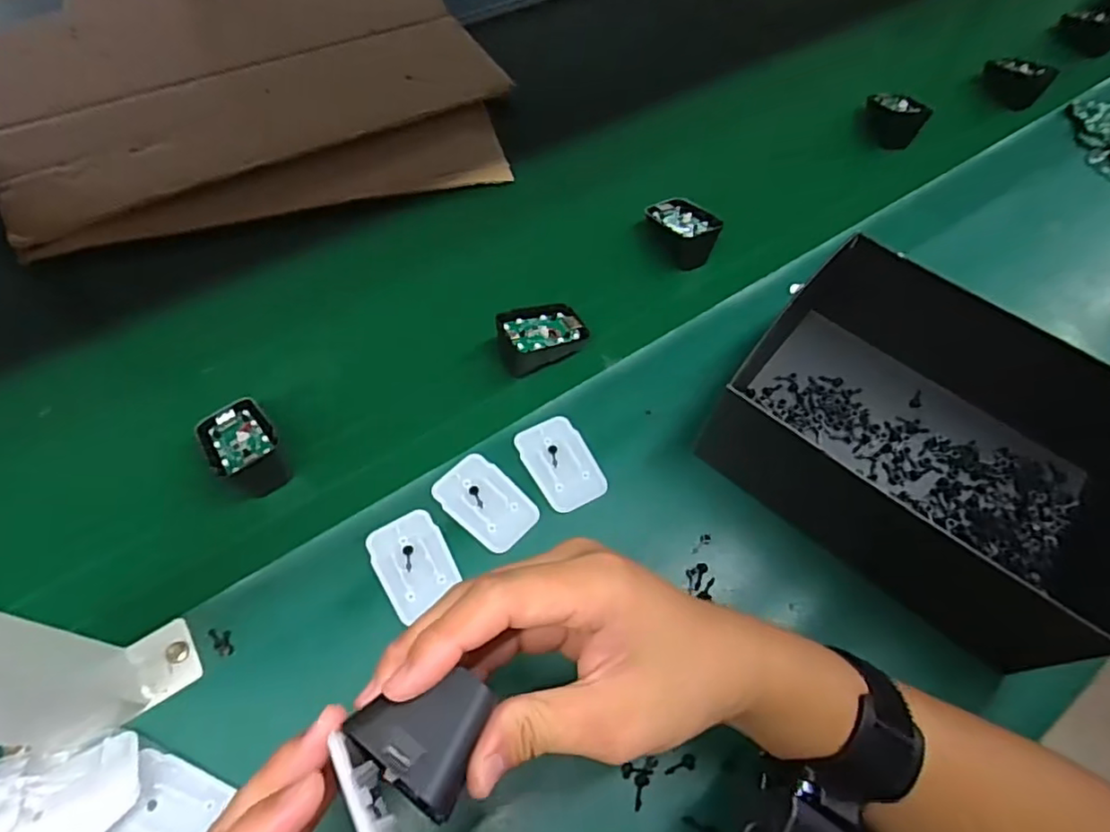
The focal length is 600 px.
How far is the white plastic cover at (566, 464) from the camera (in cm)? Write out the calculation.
Edges: (536, 425), (584, 505)
Real size ≈ 6.6 cm
Apparent size = sqrt((584 - 536)^2 + (505 - 425)^2) = 93 px
Depth = focal length * real size / apparent size = 600 * 6.6 / 93 = 42.6 cm
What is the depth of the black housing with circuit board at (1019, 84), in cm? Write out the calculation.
Edges: (980, 75), (1057, 75)
Real size ≈ 9.1 cm
Apparent size = 1057 - 980 = 77 px
Depth = focal length * real size / apparent size = 600 * 9.1 / 77 = 70.9 cm
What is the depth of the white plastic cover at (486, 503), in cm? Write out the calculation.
Edges: (451, 468), (521, 538)
Real size ≈ 6.6 cm
Apparent size = sqrt((521 - 451)^2 + (538 - 468)^2) = 99 px
Depth = focal length * real size / apparent size = 600 * 6.6 / 99 = 40.0 cm
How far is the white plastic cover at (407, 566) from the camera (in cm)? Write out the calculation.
Edges: (391, 521), (434, 604)
Real size ≈ 5.9 cm
Apparent size = sqrt((434 - 391)^2 + (604 - 521)^2) = 93 px
Depth = focal length * real size / apparent size = 600 * 5.9 / 93 = 38.1 cm
